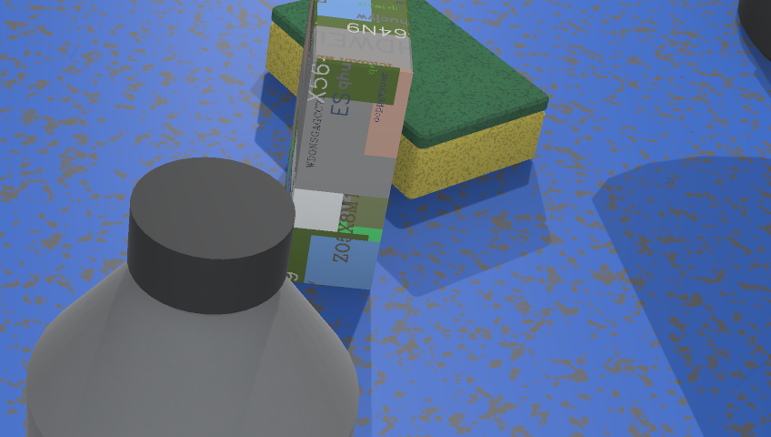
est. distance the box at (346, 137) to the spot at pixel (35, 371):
174 mm
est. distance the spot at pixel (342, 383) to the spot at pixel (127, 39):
319 mm
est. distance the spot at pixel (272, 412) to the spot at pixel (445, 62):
291 mm
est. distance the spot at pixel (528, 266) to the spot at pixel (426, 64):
91 mm
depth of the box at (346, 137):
432 mm
